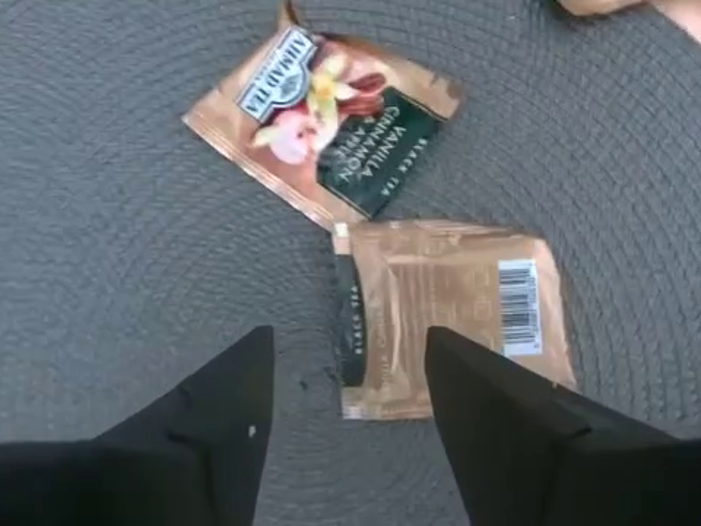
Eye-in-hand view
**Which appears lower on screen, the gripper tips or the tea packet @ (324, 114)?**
The gripper tips.

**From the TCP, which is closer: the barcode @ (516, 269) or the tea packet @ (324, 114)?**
The barcode.

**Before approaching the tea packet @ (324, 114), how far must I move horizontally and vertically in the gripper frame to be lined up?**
Left 0.6 cm / up 4.7 cm.

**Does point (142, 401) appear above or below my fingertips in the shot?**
Below.

